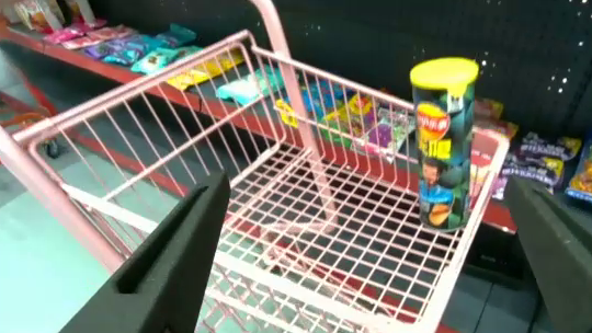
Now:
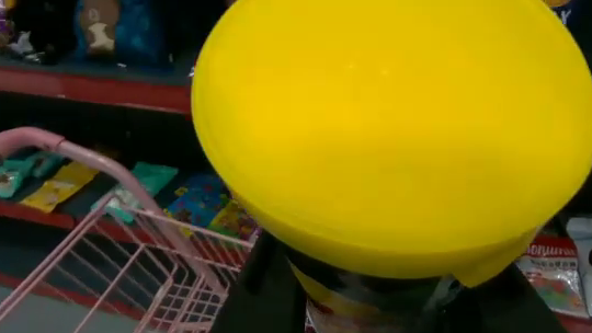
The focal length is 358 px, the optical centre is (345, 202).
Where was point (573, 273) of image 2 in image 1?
out of view
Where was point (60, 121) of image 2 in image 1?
[204, 22]
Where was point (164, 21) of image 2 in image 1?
out of view
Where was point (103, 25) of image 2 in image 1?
out of view
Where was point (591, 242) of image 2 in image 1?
out of view
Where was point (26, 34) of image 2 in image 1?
out of view
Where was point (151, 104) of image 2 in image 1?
out of view
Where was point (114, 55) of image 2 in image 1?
out of view
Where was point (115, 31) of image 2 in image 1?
out of view
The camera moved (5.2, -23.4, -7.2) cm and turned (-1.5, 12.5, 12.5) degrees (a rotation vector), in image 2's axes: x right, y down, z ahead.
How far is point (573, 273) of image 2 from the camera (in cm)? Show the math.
Match in image 1: out of view, so can't triangulate
Depth ≈ 73.0 cm
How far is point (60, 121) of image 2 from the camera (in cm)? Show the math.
Match in image 1: (204, 22)
Lens distortion: small
Without the rotation = (204, 22) rotated by (1.5, -12.5, -12.5) degrees = (57, 34)
Parallax in y = 34 - 121 = -87 px
Pixels from centre = 34 - 202 = -168 px
Depth = (focal length · move down - pixels from centre · move ahead) / parallax = (358 · (-23.4) - (-168) · (-7.2)) / (-87) = (-8377.2 - 1209.6) / (-87) = -9586.8 / (-87) = 110.2 cm
